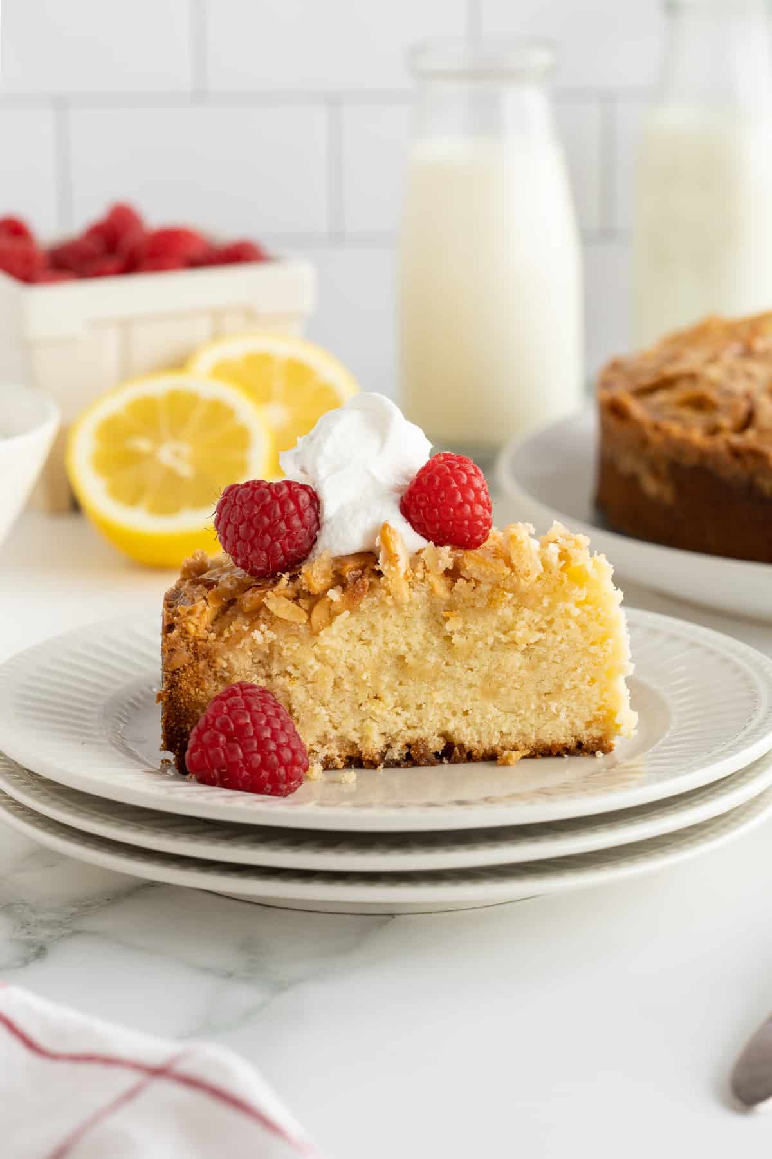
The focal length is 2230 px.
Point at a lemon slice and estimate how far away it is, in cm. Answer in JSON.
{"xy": [165, 461], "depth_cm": 65.5}
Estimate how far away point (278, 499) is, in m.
0.455
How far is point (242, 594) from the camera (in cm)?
46.0
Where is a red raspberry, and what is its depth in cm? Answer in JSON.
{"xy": [247, 743], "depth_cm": 42.7}
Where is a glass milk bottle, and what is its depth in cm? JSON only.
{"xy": [486, 250], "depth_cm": 76.2}
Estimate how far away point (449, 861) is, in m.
0.385
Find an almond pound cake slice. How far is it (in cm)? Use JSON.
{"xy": [410, 651], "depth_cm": 46.3}
